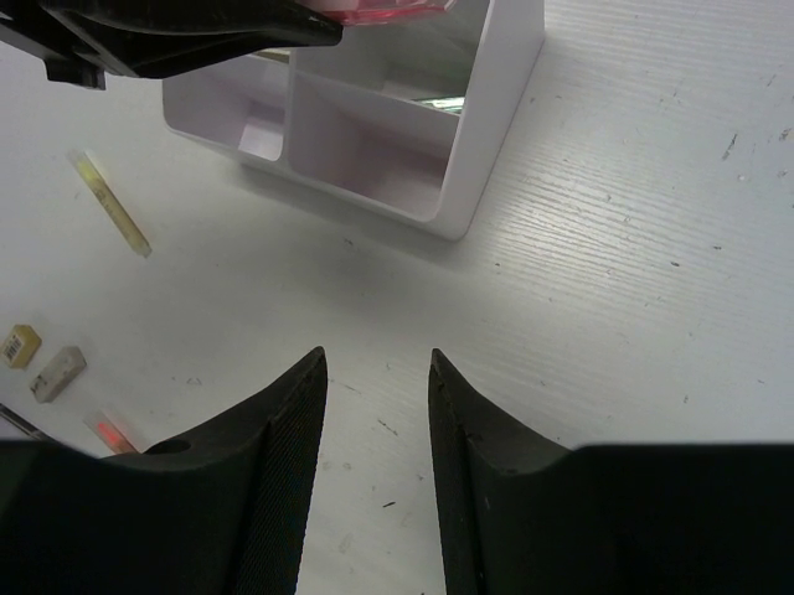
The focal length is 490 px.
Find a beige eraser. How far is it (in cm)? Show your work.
Pixel: (20, 346)
Endpoints: (8, 365), (31, 328)
Size in pixels = √((31 − 8)² + (365 − 328)²) = 44 px
True size ≈ 3.7 cm
Depth = focal length × true size ÷ size in pixels = 490 × 3.7 ÷ 44 = 41.2 cm
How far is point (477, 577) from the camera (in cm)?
7.1
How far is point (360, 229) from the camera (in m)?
0.328
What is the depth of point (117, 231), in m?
0.399
